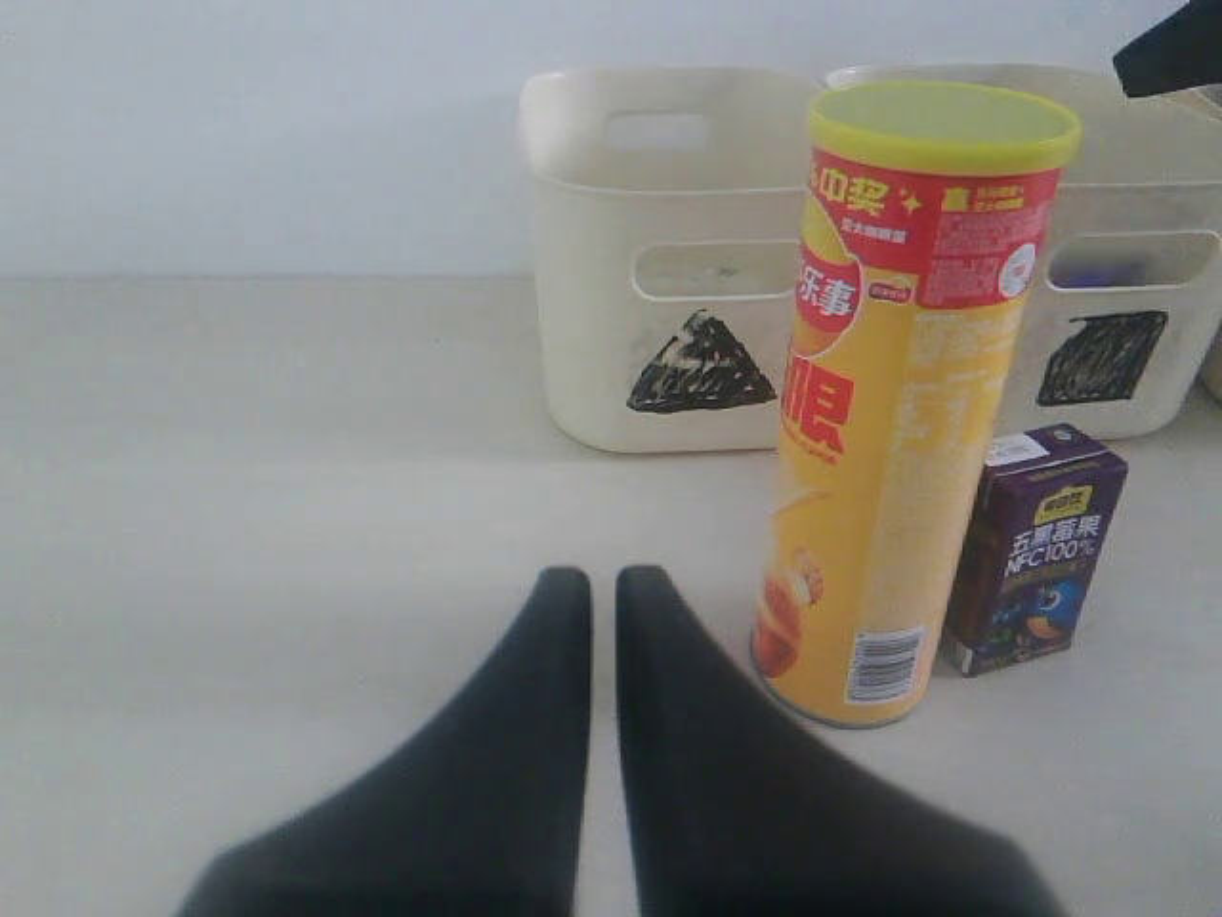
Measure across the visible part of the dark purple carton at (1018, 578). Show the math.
Physical span ≈ 9.6 cm
Opposite edges: (989, 668), (1069, 427)
Apparent span = √((1069 − 989)² + (668 − 427)²) = 254 px
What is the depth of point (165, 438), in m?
0.50
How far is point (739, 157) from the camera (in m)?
0.63
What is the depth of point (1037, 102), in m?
0.25
